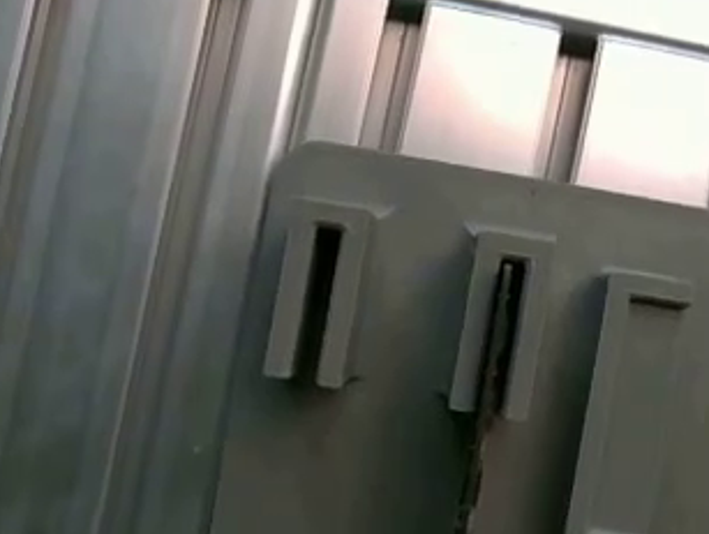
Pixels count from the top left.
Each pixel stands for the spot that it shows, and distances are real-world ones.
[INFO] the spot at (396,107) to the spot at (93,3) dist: 0.071m
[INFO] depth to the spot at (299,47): 0.204m
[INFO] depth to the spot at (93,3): 0.205m
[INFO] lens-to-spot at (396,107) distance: 0.205m
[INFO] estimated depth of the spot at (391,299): 0.197m
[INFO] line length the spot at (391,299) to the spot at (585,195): 0.048m
